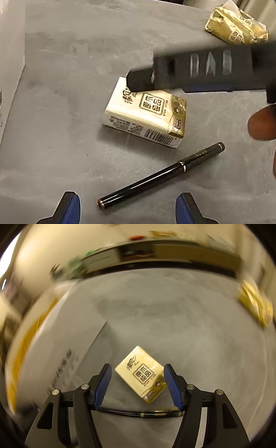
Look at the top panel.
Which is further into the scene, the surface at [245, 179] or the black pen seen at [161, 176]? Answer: It would be the surface at [245, 179].
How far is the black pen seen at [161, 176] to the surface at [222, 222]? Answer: My estimate is 66 mm.
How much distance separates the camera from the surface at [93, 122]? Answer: It's about 214 mm away.
